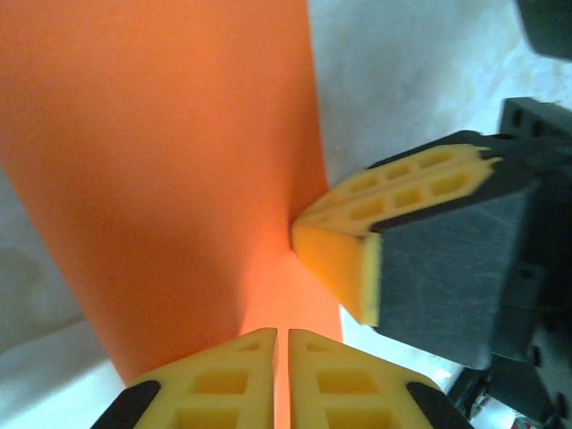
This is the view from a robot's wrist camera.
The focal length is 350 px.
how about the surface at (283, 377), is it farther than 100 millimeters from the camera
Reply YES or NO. YES
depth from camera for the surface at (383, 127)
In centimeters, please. Approximately 14.8 centimeters
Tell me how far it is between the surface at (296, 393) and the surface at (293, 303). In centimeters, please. Approximately 7.5 centimeters
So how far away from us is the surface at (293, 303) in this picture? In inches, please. Approximately 5.4 inches
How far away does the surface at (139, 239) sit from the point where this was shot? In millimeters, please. Approximately 88 millimeters
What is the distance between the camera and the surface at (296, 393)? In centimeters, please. Approximately 6.2 centimeters
